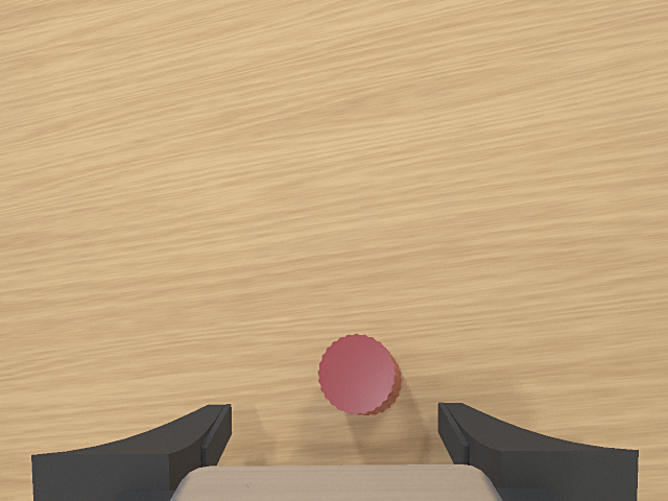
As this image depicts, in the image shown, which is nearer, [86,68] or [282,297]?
[282,297]

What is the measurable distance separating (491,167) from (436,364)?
3.27 inches

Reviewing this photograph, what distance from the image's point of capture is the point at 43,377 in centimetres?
20.3

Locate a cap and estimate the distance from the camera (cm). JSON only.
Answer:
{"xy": [359, 376], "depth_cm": 14.9}

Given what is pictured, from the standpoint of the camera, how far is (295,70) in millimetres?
231

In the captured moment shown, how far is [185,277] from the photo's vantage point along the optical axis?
20.5 cm

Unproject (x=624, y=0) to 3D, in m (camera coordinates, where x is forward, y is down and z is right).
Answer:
(0.205, -0.109, 0.127)

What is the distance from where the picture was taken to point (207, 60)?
0.246m

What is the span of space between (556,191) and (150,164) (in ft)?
0.604

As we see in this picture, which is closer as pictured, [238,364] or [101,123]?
[238,364]

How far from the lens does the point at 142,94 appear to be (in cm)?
24.7

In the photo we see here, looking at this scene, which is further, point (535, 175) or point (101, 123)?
point (101, 123)

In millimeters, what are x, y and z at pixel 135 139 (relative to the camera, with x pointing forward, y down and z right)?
(238, -56, -101)

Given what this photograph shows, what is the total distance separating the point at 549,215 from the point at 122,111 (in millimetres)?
213

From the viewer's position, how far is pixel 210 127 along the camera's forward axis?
9.06 inches

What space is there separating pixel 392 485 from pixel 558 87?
17.7cm

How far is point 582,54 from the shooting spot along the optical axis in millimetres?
200

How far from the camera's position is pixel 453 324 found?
0.174m
